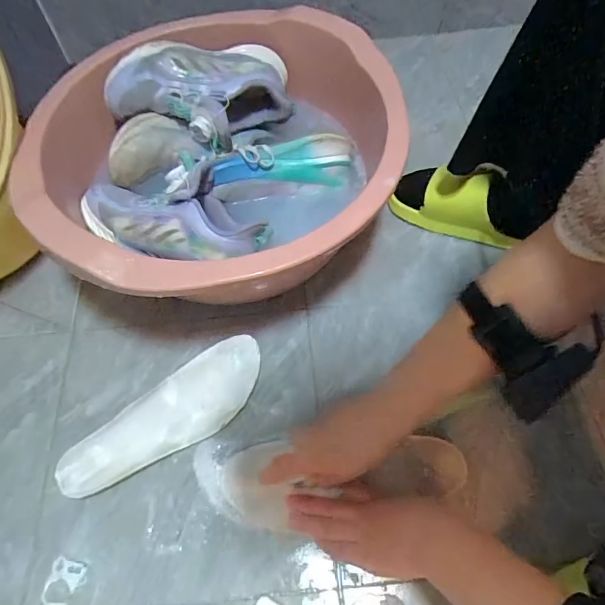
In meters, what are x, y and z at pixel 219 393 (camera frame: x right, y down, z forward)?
(-0.096, 0.104, 0.501)

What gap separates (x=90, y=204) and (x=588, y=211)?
1.628ft

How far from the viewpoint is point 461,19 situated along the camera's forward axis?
0.890 meters

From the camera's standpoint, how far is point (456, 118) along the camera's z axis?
0.728 meters

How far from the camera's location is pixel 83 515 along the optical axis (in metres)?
0.447

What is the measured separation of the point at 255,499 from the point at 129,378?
20.5cm

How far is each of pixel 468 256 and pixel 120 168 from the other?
0.463 metres

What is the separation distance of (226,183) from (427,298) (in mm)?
297

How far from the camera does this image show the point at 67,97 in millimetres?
520

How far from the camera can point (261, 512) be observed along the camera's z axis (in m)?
0.449

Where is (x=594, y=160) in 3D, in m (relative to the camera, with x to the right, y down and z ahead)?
(0.189, -0.092, 0.282)

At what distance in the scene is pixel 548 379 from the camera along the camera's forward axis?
34.4 cm

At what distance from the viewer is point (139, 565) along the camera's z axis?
1.408ft

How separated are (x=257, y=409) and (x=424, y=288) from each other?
26.7 cm

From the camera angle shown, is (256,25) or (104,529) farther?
(256,25)

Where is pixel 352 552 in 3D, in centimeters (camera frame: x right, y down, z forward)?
(4.4, 22.0, 38.9)

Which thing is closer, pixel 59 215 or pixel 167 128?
pixel 59 215

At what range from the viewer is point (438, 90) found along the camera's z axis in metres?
0.748

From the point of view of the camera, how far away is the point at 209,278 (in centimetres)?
39.0

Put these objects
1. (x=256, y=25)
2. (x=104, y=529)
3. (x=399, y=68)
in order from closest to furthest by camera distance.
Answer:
1. (x=104, y=529)
2. (x=256, y=25)
3. (x=399, y=68)

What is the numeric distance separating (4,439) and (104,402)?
111 mm

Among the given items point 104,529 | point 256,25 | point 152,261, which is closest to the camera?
point 152,261
